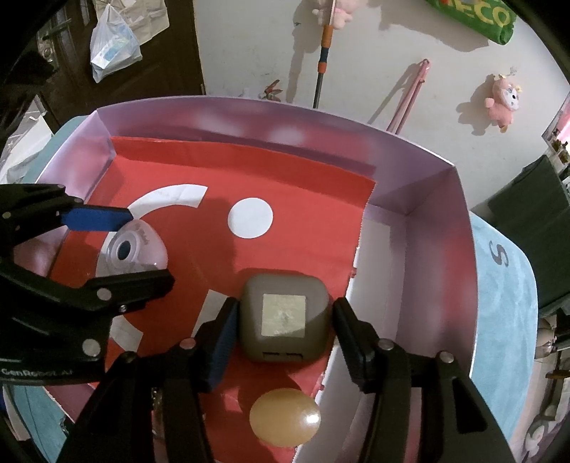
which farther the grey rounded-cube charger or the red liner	the red liner
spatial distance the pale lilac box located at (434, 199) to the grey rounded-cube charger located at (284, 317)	0.120 m
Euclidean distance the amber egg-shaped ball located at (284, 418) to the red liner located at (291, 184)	0.150 m
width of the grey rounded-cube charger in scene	0.047 m
